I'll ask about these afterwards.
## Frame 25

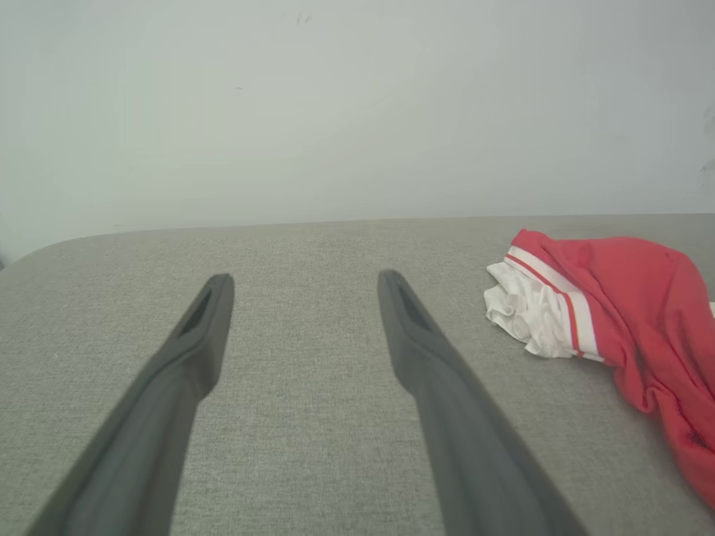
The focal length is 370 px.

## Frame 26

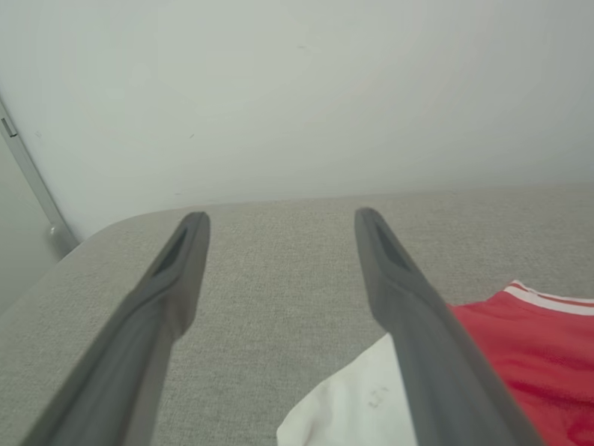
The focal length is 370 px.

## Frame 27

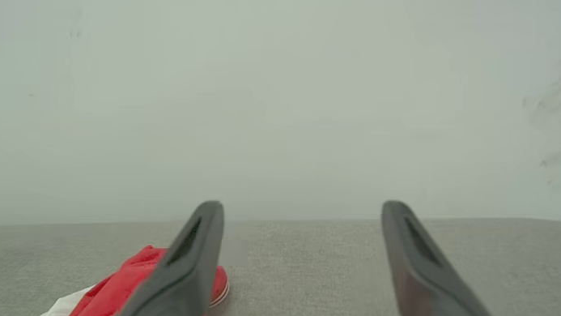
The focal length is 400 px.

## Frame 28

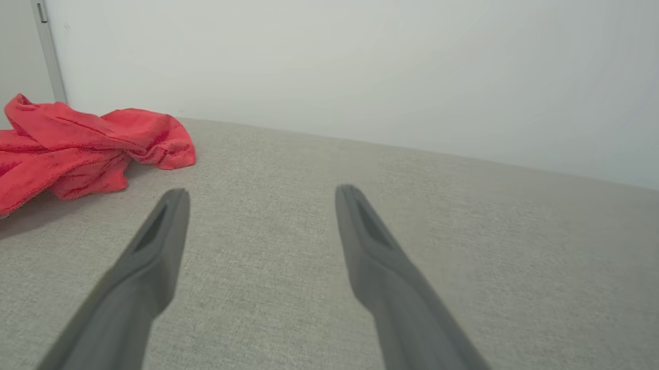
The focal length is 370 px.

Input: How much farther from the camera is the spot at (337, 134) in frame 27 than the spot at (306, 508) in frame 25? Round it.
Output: 0.46 metres.
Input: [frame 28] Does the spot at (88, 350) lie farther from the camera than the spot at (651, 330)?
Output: No.
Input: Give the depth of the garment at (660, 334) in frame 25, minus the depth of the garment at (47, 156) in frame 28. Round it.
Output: -0.04 metres.
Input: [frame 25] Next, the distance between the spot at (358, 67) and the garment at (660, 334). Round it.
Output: 0.52 metres.
